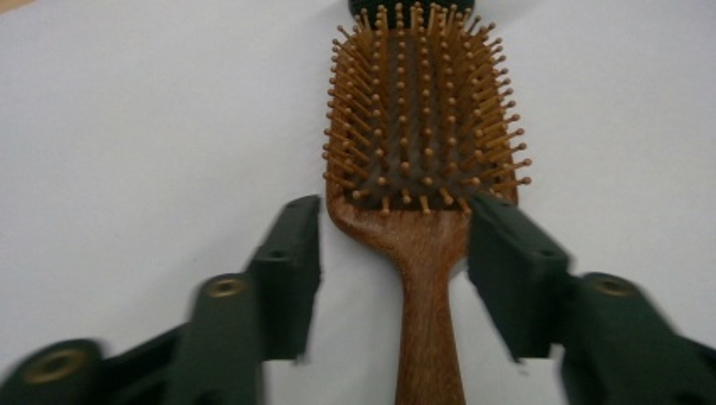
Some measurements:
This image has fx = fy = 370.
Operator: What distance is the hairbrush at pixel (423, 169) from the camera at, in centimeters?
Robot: 15.0 cm
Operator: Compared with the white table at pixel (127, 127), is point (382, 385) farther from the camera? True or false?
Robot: False
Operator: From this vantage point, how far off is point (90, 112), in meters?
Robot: 0.207 m
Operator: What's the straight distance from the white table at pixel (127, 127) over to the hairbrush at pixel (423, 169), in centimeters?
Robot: 16.4 cm
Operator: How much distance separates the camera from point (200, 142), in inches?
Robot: 7.6 in
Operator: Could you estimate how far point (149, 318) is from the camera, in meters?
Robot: 0.150 m
